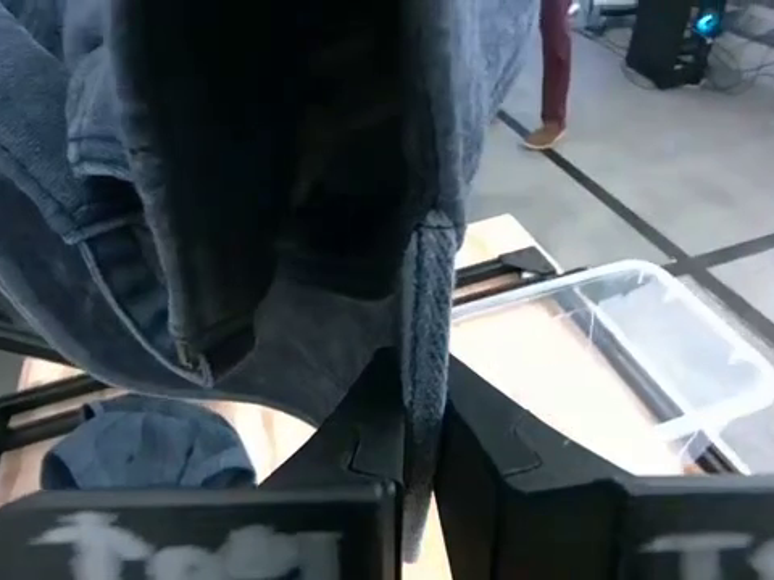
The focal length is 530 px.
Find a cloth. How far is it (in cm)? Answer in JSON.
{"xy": [150, 442], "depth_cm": 55.5}
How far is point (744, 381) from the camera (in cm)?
45.8
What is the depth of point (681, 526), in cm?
3.5
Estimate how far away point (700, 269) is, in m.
1.981
